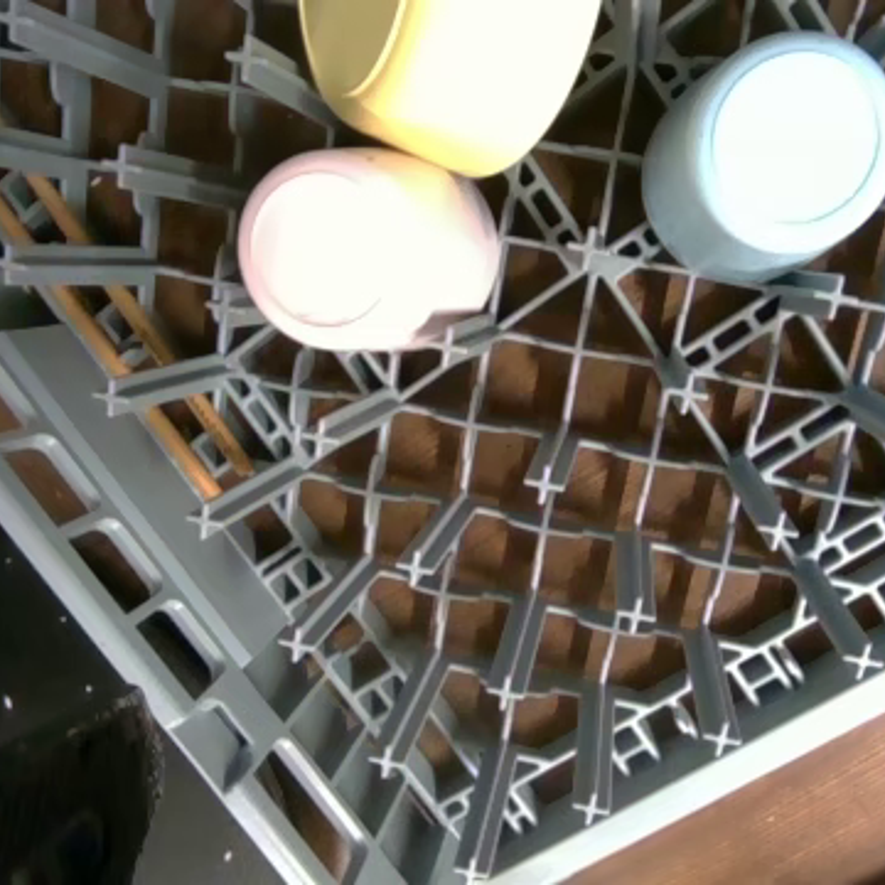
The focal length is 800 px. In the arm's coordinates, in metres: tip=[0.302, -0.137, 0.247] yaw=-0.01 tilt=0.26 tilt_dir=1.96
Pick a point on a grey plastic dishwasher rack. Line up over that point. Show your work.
Grey plastic dishwasher rack: at (288, 704)
Where the gripper would land: (595, 413)
Offset right in the picture: about -0.125 m
Offset up in the picture: about -0.119 m
Picture right, in the arm's axes = (cos(yaw), sin(yaw)) = (cos(-0.01), sin(-0.01)) = (1.000, -0.010)
Picture up, in the arm's axes = (-sin(yaw), cos(yaw)) = (0.010, 1.000)
Move = offset right * picture right + offset up * picture up = -0.125 * (1.000, -0.010) + (-0.119) * (0.010, 1.000) = (-0.126, -0.118) m
Goal = tip + move = (0.302, -0.137) + (-0.126, -0.118) = (0.176, -0.255) m
Length of the move = sqrt((-0.126)^2 + (-0.118)^2) = 0.173 m
Lined up before the move (within 0.02 m)? 0.173 >= 0.02, so no
